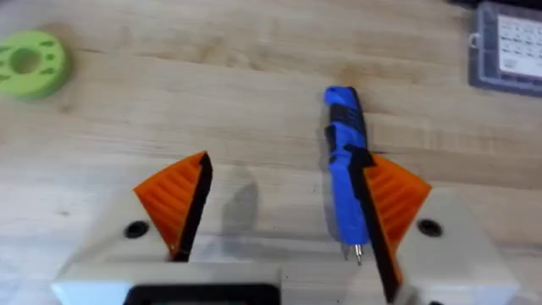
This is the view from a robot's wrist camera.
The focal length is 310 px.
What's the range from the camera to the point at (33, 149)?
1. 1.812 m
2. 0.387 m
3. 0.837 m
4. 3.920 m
2
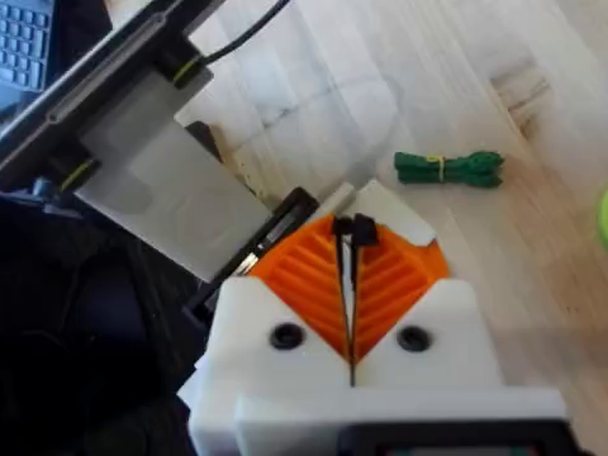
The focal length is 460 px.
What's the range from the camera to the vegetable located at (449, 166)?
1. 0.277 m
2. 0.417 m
2
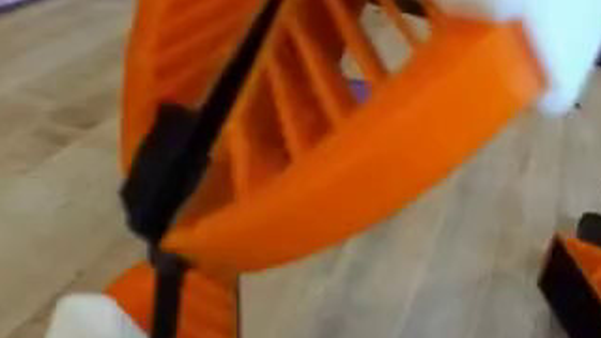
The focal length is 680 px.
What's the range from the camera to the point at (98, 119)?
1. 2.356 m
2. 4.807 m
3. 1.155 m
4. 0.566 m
4
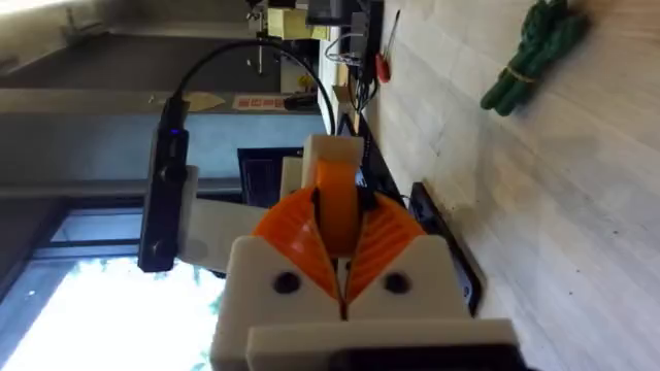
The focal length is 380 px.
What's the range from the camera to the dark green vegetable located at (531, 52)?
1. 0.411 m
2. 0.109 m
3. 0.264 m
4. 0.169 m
3
